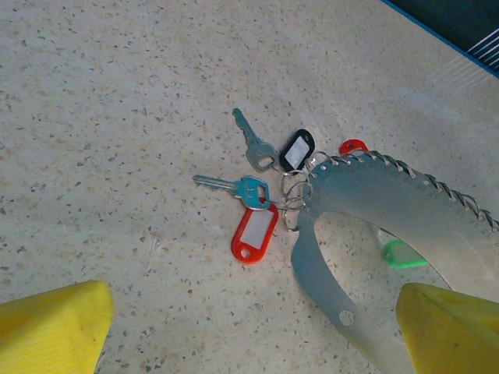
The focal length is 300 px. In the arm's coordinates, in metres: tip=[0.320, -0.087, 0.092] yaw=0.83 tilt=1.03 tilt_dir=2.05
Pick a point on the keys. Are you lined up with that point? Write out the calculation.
Keys: pixel (253, 189)
Spot straight below the gripper: (176, 313)
Error right in the image ≈ 0.042 m
Error up in the image ≈ 0.080 m
Image right, in the arm's axes = (cos(yaw), sin(yaw)) = (cos(0.83), sin(0.83)) = (0.675, 0.738)
Image up, in the arm's axes = (-sin(yaw), cos(yaw)) = (-0.738, 0.675)
Move = error right × image right + error up × image up = 0.042 × (0.675, 0.738) + 0.080 × (-0.738, 0.675) = (-0.031, 0.085) m
New position = tip + move = (0.320, -0.087) + (-0.031, 0.085) = (0.289, -0.002) m
Length of the move = √((-0.031)² + 0.085²) = 0.090 m
Lined up (within 0.02 m)? 0.090 ≥ 0.02, so no
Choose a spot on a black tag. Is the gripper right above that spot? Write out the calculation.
Black tag: pixel (296, 149)
Spot straight below the gripper: (176, 313)
Error right in the image ≈ 0.082 m
Error up in the image ≈ 0.124 m
Image right, in the arm's axes = (cos(yaw), sin(yaw)) = (cos(0.83), sin(0.83)) = (0.675, 0.738)
Image up, in the arm's axes = (-sin(yaw), cos(yaw)) = (-0.738, 0.675)
Move = error right × image right + error up × image up = 0.082 × (0.675, 0.738) + 0.124 × (-0.738, 0.675) = (-0.036, 0.144) m
New position = tip + move = (0.320, -0.087) + (-0.036, 0.144) = (0.284, 0.057) m
Length of the move = √((-0.036)² + 0.144²) = 0.148 m
Lined up (within 0.02 m)? 0.148 ≥ 0.02, so no
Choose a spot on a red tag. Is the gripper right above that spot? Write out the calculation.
Red tag: pixel (254, 234)
Spot straight below the gripper: (176, 313)
Error right in the image ≈ 0.045 m
Error up in the image ≈ 0.050 m
Image right, in the arm's axes = (cos(yaw), sin(yaw)) = (cos(0.83), sin(0.83)) = (0.675, 0.738)
Image up, in the arm's axes = (-sin(yaw), cos(yaw)) = (-0.738, 0.675)
Move = error right × image right + error up × image up = 0.045 × (0.675, 0.738) + 0.050 × (-0.738, 0.675) = (-0.007, 0.067) m
New position = tip + move = (0.320, -0.087) + (-0.007, 0.067) = (0.313, -0.020) m
Length of the move = √((-0.007)² + 0.067²) = 0.067 m
Lined up (within 0.02 m)? 0.067 ≥ 0.02, so no
